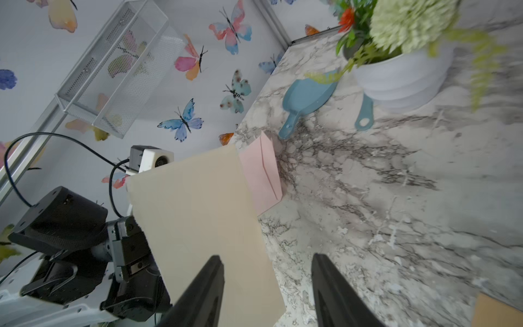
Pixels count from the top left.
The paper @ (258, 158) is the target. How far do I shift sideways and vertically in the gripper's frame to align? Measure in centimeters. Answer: 1.3 cm to the left, 12.1 cm down.
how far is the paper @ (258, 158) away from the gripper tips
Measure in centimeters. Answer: About 39.7 cm.
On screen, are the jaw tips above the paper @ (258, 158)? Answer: No.
